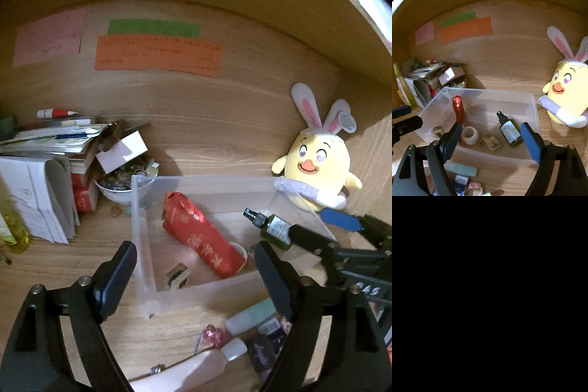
Which is farther away in this picture, the surface at <531, 168> or the surface at <533, 65>? Answer: the surface at <533, 65>
Which sits closer to the camera, the surface at <552, 92> or the surface at <526, 139>, in this frame? Answer: the surface at <526, 139>
Q: distance between the surface at <533, 65> and the surface at <417, 119> in meters? Answer: 0.327 m
From where this photo was taken, how far away is the surface at <417, 119> in meters? Answer: 0.098 m
Between the surface at <500, 154> and the surface at <413, 70>, what's closest to the camera? Answer: the surface at <500, 154>
